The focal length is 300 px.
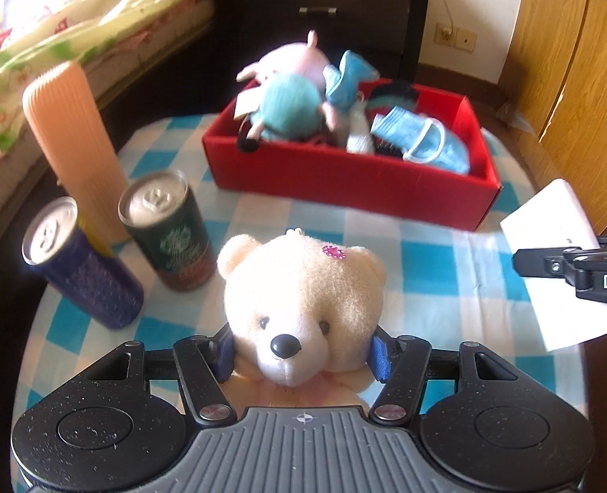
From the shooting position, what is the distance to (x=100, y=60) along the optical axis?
300mm

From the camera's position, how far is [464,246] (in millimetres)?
266

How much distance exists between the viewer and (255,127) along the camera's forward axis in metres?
0.254

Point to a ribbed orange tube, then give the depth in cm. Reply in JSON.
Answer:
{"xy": [74, 147], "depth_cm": 17.2}

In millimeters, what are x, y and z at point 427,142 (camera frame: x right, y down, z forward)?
(108, -91, 233)

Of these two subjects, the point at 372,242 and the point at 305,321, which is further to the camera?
the point at 372,242

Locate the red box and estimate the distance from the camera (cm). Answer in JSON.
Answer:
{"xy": [345, 183], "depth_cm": 26.6}

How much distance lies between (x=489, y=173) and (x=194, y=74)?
653 mm

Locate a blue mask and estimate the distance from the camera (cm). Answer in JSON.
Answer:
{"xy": [424, 141], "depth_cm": 23.3}

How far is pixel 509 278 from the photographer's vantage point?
24.4cm

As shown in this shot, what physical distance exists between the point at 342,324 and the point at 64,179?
0.241 meters

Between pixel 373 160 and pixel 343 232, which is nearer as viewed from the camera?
pixel 373 160

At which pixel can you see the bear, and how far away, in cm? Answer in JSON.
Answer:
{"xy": [301, 306], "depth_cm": 11.0}

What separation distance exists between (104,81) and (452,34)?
1.135m

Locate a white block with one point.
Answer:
(550, 216)

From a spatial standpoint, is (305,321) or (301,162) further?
(301,162)

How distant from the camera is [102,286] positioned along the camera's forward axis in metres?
0.176

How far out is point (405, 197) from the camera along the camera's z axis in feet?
0.857

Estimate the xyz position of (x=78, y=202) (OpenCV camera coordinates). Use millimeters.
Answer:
(-200, -41, 207)

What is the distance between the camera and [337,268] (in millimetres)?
117

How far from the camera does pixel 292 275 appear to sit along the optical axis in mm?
116

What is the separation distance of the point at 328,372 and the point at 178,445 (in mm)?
76
